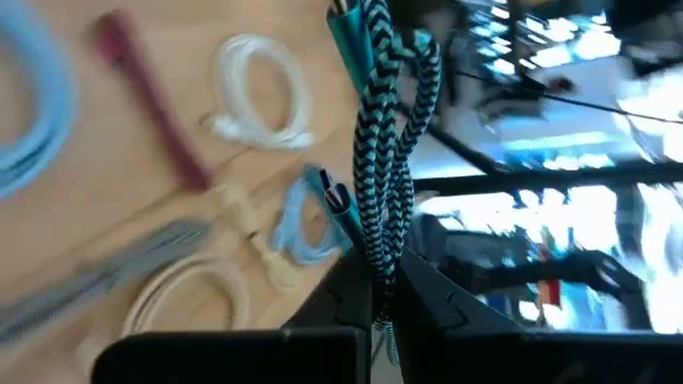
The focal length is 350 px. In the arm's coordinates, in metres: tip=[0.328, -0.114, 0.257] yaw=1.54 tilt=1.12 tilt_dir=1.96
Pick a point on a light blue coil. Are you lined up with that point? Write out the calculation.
Light blue coil: at (27, 155)
Spot straight below the gripper: (18, 230)
Gap right in the picture ≈ -0.002 m
Gap up in the picture ≈ 0.050 m
Picture right, in the arm's axes = (cos(yaw), sin(yaw)) = (cos(1.54), sin(1.54)) = (0.031, 1.000)
Picture up, in the arm's axes = (-sin(yaw), cos(yaw)) = (-1.000, 0.031)
Move = gap right · picture right + gap up · picture up = -0.002 · (0.031, 1.000) + 0.050 · (-1.000, 0.031) = (-0.050, 0.000) m
Target = tip + move = (0.328, -0.114) + (-0.050, 0.000) = (0.278, -0.114) m
Length of the move = √((-0.050)² + 0.000²) = 0.050 m
Lined up (within 0.02 m)? 0.050 ≥ 0.02, so no
